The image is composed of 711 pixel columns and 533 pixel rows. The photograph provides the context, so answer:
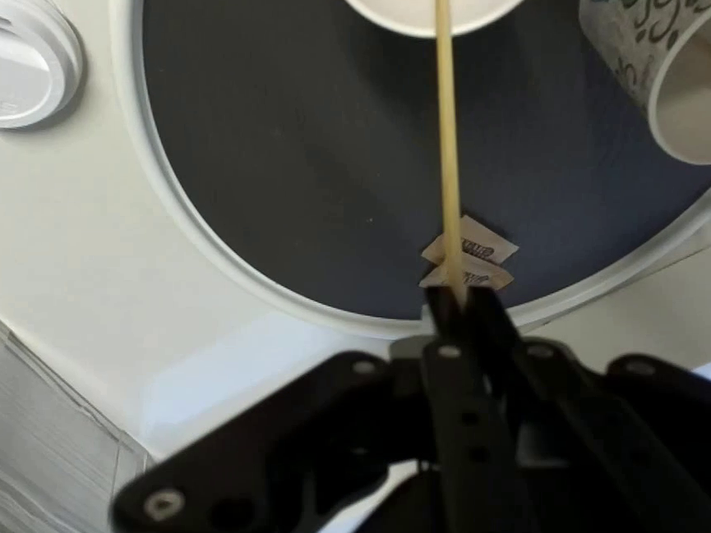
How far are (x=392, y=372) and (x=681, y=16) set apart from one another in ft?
0.77

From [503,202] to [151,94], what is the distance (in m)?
0.25

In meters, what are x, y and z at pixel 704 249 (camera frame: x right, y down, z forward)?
(0.315, -0.016, 0.548)

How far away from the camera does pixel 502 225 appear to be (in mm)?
461

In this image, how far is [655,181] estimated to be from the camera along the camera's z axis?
1.496 feet

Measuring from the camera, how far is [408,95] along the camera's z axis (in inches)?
14.83

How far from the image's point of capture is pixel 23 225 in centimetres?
41.9

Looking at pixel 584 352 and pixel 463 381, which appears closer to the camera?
pixel 463 381

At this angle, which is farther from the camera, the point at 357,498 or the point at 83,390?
the point at 83,390

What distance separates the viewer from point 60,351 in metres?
0.51

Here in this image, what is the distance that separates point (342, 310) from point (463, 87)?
8.09 inches

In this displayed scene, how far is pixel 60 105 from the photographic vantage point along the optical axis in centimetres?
34.8

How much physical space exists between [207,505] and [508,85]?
0.35 meters

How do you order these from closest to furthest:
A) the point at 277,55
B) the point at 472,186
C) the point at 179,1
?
the point at 179,1, the point at 277,55, the point at 472,186

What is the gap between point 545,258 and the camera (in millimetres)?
492

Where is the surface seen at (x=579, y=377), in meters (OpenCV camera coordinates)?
(0.044, 0.022, 0.119)

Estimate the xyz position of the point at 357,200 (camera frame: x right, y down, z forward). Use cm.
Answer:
(0.1, -4.6, 42.5)

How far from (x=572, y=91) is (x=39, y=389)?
0.48 m

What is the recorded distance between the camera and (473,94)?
38.4cm

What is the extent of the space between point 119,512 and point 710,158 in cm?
31.2

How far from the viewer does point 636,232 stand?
490 millimetres

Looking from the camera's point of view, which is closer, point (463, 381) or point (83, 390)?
point (463, 381)

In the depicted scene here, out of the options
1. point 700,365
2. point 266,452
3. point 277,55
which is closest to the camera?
point 266,452
